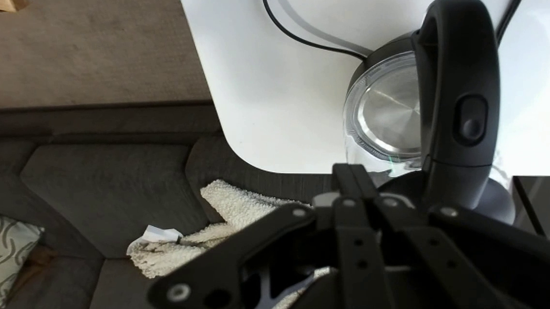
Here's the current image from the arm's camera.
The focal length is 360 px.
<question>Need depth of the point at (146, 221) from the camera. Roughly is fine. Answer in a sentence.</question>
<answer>The range from the camera to the point at (146, 221) is 1.3 metres.</answer>
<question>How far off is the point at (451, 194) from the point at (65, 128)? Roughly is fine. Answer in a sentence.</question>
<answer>The point at (451, 194) lies at a distance from the point at (65, 128) of about 1.6 metres.</answer>
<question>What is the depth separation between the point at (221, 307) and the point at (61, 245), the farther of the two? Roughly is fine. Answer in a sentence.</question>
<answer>Taking the point at (221, 307) as the reference, the point at (61, 245) is farther away by 1.6 metres.</answer>
